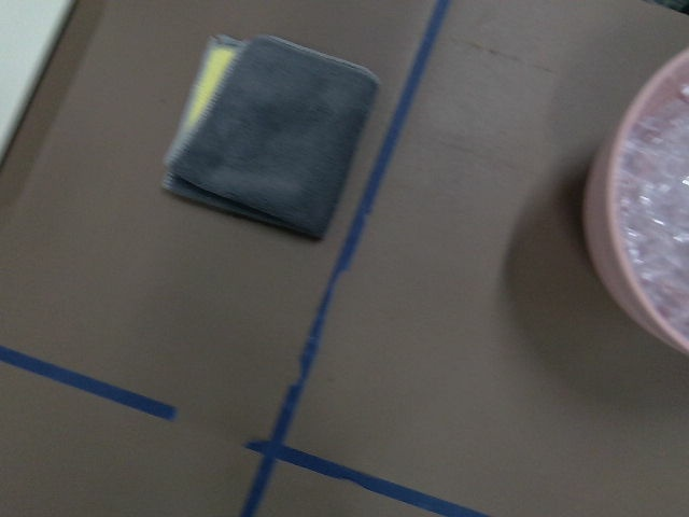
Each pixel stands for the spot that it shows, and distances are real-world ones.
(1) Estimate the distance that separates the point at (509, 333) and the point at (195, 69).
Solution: 30.0 cm
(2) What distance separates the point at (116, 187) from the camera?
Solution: 36.0 cm
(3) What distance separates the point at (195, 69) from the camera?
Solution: 37.3 cm
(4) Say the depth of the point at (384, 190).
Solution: 36.2 cm
